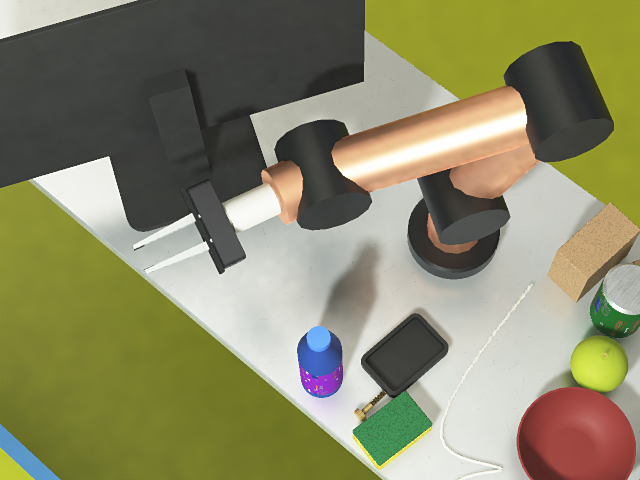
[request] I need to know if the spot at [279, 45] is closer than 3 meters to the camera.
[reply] yes
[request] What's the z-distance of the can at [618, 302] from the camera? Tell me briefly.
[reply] Maybe 1.68 meters.
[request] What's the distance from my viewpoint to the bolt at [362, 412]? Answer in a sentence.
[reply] It's 1.73 meters away.
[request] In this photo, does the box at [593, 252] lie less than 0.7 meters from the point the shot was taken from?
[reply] no
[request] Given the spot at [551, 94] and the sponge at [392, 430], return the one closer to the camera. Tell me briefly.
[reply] Closer: the spot at [551, 94]
